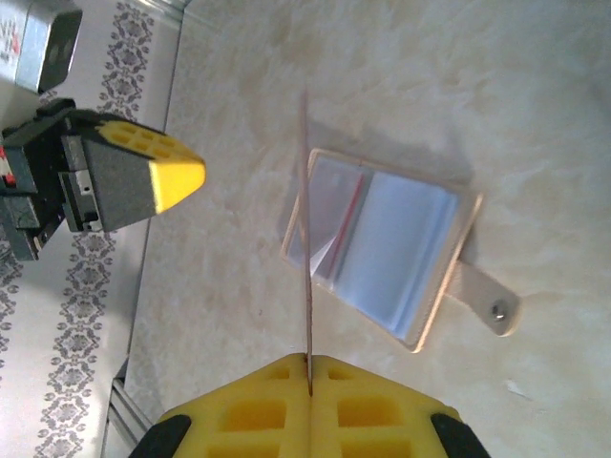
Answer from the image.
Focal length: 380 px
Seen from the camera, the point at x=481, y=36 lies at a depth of twenty-three centimetres.
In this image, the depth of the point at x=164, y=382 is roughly fifty-one centimetres.
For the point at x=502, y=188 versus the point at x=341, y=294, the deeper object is the point at x=341, y=294.
